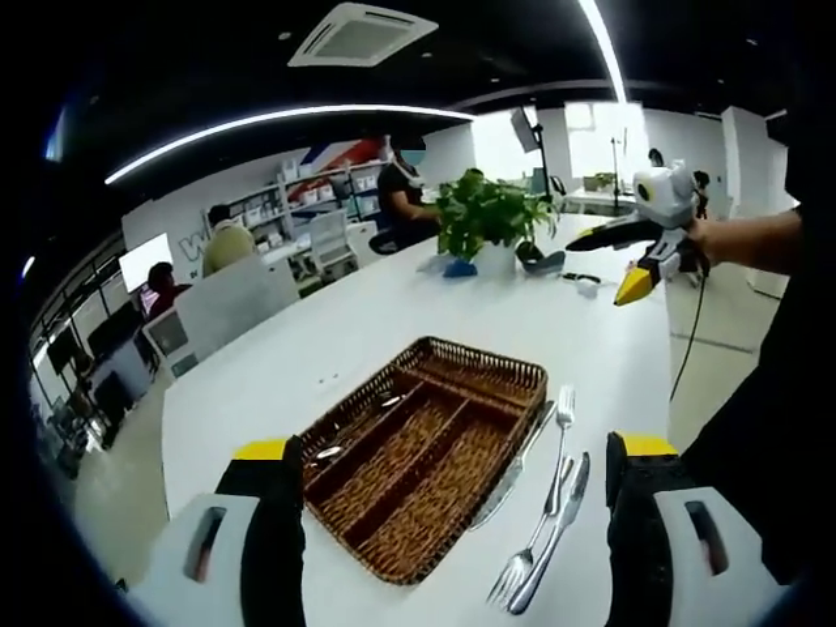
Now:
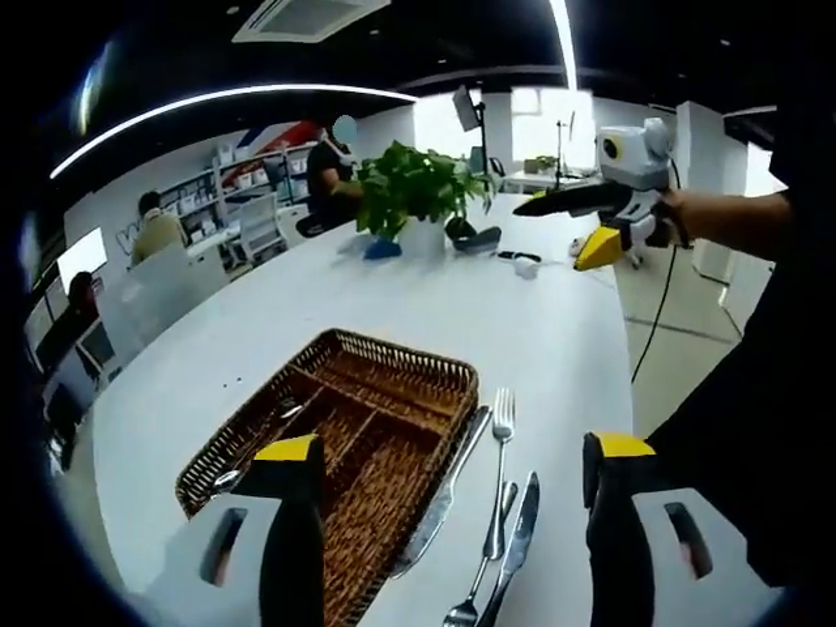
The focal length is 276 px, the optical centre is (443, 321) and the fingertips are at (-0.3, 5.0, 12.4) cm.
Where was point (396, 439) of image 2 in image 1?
[480, 423]
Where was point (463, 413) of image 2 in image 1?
[534, 404]
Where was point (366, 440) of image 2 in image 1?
[458, 423]
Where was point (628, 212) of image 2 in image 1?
[658, 251]
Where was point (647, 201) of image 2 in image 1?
[674, 239]
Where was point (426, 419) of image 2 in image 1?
[506, 408]
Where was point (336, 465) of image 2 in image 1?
[430, 443]
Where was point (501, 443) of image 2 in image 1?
[563, 428]
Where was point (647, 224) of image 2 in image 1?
[673, 261]
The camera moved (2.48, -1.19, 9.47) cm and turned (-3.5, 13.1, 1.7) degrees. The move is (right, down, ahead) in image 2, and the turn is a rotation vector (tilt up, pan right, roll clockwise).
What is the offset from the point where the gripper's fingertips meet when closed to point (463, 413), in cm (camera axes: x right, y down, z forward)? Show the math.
Same point in image 1: (534, 404)
Lens distortion: small
Without the rotation = (534, 404) rotated by (3.5, -13.1, -1.7) degrees = (469, 381)
Parallax in y = 381 − 413 = -32 px
Pixels from centre = 381 − 321 = 60 px
Depth = (focal length × move down − pixels from centre × move ahead) / parallax = (276 × (-1.19) − 60 × 9.47) / (-32) = (-328.44 − 568.2) / (-32) = -896.64 / (-32) = 28.0 cm
Right of the camera ≈ 2.1 cm
Down from the camera ≈ 9.7 cm
From the fingertips = (right, down, depth) − fingertips = (2.1, 9.7, 28.0) − (-0.3, 5.0, 12.4) = (2.4, 4.7, 15.6) cm
Would the fingertips close on that exact spot? no
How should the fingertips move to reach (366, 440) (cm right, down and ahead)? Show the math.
Same point in image 1: (458, 423)
Lens distortion: too large to triangulate
Depth ≈ 26.9 cm
Right of the camera ≈ -8.3 cm
Down from the camera ≈ 12.8 cm
From the fingertips = (right, down, depth) − fingertips = (-8.3, 12.8, 26.9) − (-0.3, 5.0, 12.4) = (-8.0, 7.8, 14.5) cm
Would the fingertips close on that exact spot? no
